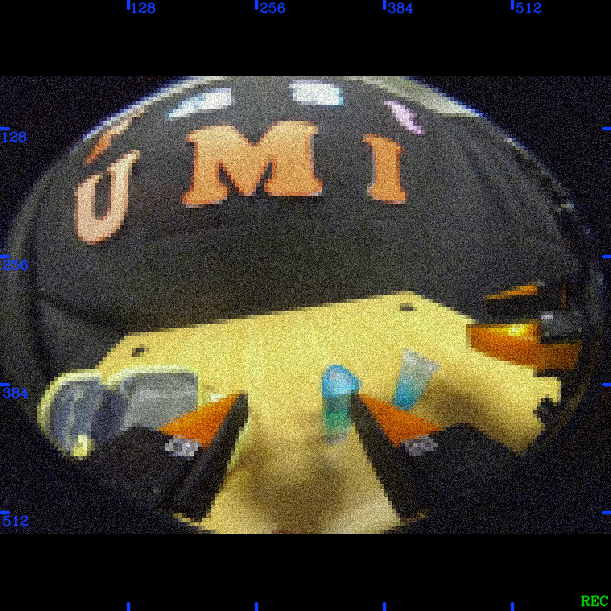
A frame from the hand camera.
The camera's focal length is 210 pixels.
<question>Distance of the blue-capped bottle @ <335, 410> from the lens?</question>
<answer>6.6in</answer>
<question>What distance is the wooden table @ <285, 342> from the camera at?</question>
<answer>20.2in</answer>
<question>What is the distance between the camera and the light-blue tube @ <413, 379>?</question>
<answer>7.9in</answer>
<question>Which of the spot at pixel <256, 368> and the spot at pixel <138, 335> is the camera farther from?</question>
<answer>the spot at pixel <138, 335></answer>
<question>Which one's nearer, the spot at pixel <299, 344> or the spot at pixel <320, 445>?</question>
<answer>the spot at pixel <320, 445></answer>
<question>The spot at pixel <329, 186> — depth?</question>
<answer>20.1in</answer>
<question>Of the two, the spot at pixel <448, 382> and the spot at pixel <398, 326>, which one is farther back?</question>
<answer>the spot at pixel <398, 326></answer>
